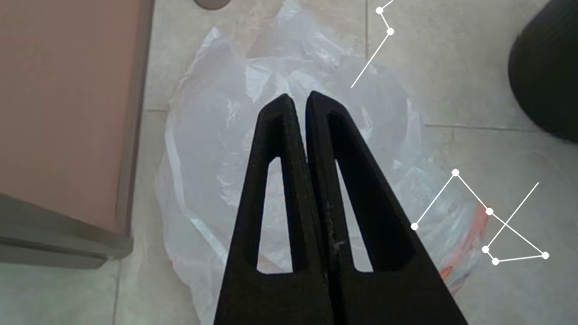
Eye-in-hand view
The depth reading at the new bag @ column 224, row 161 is 0.52 m.
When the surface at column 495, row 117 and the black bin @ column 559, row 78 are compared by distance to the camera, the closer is the black bin @ column 559, row 78.
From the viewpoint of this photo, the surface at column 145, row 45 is 0.71 m away.
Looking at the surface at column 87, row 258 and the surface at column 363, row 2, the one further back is the surface at column 363, row 2.
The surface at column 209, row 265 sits 0.56 m from the camera.
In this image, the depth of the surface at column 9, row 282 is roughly 0.63 m.
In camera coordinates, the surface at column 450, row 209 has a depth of 0.64 m.
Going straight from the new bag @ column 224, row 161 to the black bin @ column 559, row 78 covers 0.41 m.
